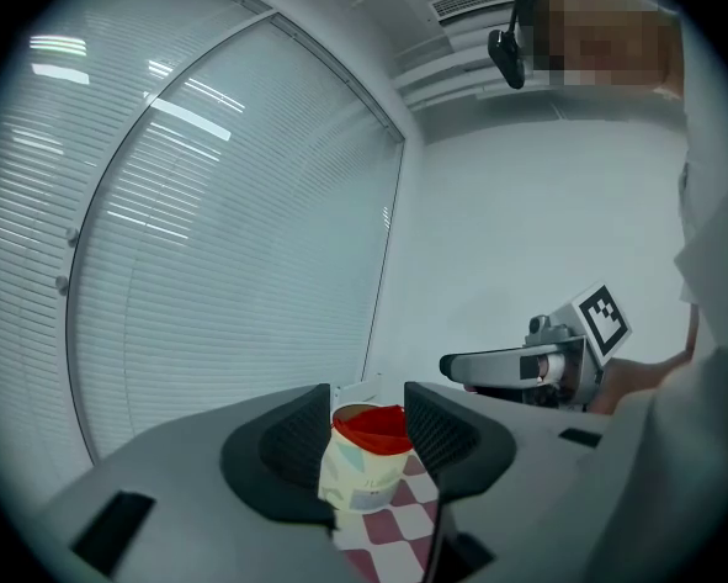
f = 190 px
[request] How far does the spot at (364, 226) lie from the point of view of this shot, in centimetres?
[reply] 86.9
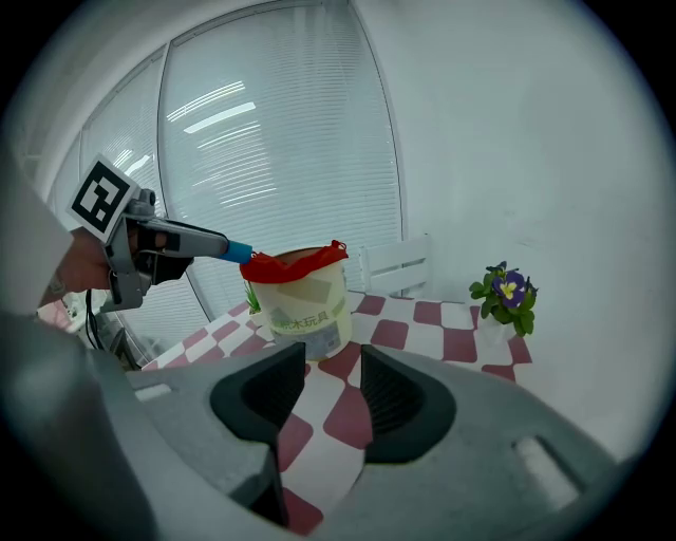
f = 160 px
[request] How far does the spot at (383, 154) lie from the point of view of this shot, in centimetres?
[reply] 58.7
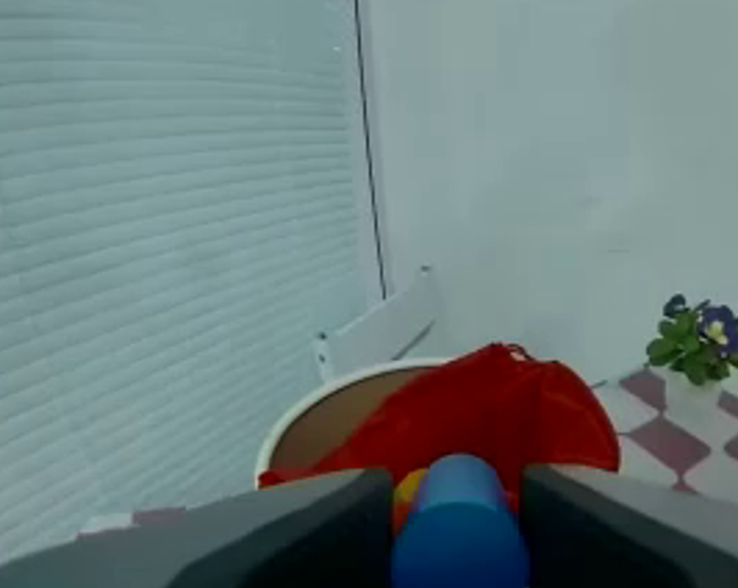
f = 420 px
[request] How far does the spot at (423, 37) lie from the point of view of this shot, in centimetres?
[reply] 78.6
